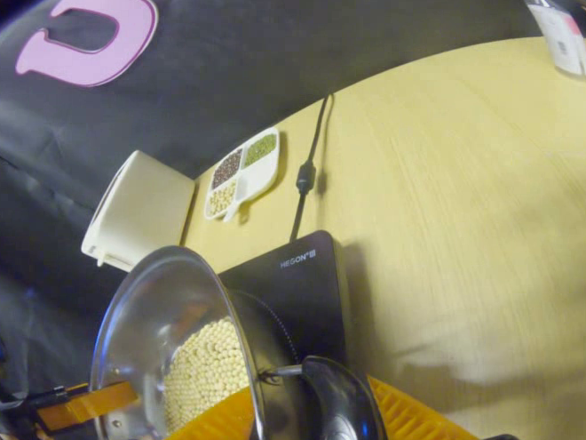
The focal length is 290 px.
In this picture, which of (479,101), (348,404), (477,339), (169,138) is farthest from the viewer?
(169,138)

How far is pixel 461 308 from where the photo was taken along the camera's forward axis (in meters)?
0.140

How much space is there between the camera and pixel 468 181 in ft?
0.606

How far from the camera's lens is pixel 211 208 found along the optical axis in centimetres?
38.6

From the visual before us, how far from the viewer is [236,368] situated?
0.572 ft

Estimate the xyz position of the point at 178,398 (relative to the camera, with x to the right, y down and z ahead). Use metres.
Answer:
(-0.111, 0.179, 0.197)

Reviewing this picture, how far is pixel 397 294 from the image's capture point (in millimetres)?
175

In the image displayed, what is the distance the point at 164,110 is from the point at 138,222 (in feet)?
0.733

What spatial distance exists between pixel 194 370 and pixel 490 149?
0.327 meters

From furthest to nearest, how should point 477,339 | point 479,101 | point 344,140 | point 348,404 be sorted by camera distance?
point 344,140
point 479,101
point 477,339
point 348,404

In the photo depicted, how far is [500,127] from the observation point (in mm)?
189

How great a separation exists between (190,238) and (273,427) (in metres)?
0.387

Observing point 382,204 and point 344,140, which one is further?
point 344,140

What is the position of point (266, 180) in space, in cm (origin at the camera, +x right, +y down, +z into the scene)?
(-3.1, -5.3, 33.1)

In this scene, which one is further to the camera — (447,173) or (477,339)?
(447,173)

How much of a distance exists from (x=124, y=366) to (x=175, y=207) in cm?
31.7

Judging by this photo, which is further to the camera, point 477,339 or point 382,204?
point 382,204

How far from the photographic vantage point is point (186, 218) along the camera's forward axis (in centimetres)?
48.7

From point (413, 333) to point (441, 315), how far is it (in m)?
0.023

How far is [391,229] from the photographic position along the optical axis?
8.14 inches

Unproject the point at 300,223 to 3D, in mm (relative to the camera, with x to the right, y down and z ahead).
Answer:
(7, 4, 277)

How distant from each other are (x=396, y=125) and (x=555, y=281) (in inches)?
8.94

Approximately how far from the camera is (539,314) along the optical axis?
0.106m
